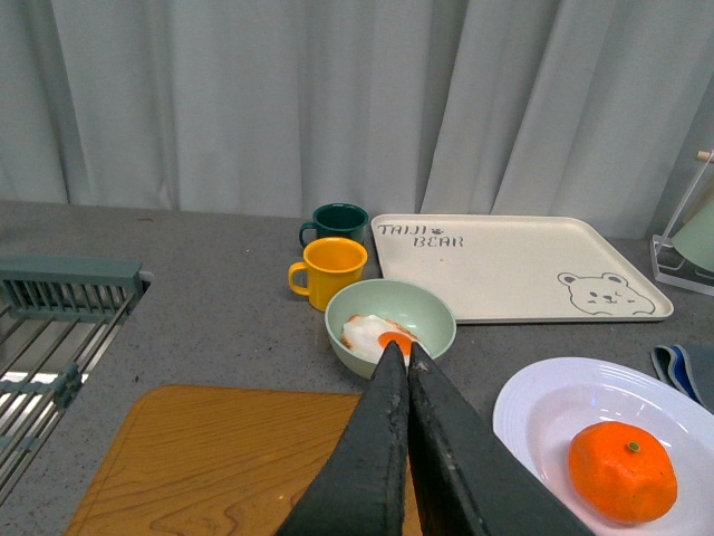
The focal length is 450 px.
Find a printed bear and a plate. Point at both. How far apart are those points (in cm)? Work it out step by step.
Printed bear: pixel (606, 295), depth ≈ 60.6 cm
Plate: pixel (499, 268), depth ≈ 64.4 cm
Difference across the image ≈ 14.0 cm
Depth difference = 64.4 - 60.6 = 3.8 cm
Distance = √(difference across the image² + depth difference²) = √(14.0² + 3.8²) = 14.5 cm
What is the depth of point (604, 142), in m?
0.68
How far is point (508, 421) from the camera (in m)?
0.39
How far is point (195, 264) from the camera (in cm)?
62.2
